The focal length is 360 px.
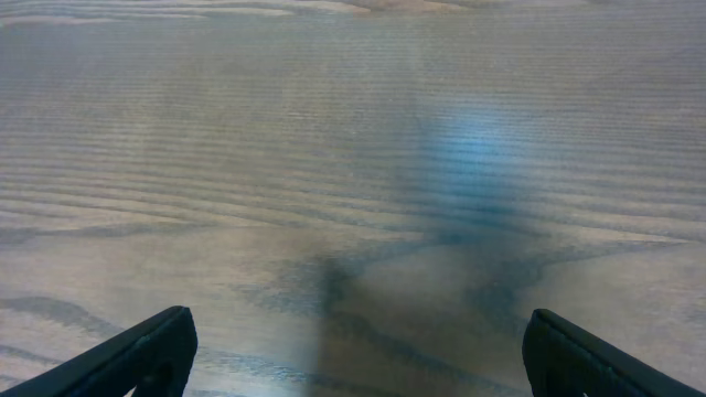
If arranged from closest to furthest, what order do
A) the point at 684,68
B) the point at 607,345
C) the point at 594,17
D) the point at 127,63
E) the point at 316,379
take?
the point at 607,345, the point at 316,379, the point at 684,68, the point at 594,17, the point at 127,63

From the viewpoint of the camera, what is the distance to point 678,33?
0.774ft

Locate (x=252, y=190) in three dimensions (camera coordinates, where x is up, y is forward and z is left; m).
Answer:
(0.006, 0.217, 0.063)

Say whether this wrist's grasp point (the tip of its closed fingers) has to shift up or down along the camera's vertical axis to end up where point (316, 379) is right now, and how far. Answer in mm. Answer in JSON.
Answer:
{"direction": "down", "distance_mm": 52}

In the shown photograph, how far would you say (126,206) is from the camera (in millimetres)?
221

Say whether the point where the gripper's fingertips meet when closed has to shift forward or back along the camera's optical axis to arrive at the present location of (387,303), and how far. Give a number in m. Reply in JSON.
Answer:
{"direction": "forward", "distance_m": 0.085}

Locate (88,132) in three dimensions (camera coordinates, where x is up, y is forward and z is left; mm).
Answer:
(47, 251, 189)

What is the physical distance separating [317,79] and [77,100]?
0.600 feet

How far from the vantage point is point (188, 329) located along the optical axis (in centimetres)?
9.3

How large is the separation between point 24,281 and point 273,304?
5.93 inches

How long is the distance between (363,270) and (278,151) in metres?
0.09

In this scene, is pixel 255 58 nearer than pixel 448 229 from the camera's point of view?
No

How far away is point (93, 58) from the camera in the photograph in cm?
28.5

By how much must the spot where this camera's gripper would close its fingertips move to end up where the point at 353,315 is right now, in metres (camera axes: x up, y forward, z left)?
(-0.025, 0.084, 0.000)

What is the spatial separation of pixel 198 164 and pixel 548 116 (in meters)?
0.22

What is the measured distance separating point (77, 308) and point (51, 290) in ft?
0.07

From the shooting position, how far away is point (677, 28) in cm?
23.8

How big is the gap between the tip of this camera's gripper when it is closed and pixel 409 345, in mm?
88

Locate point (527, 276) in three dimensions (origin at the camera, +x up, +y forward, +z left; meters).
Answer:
(-0.039, 0.179, -0.086)

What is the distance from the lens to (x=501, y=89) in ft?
0.76

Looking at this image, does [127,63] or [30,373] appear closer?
[30,373]

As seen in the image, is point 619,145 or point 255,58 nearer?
point 619,145

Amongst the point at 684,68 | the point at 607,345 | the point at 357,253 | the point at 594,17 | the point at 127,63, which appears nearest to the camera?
the point at 607,345

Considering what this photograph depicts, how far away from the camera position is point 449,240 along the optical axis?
0.19m

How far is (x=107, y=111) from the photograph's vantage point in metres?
0.26

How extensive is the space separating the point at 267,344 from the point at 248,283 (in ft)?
0.11

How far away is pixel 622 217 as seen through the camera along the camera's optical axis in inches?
7.37
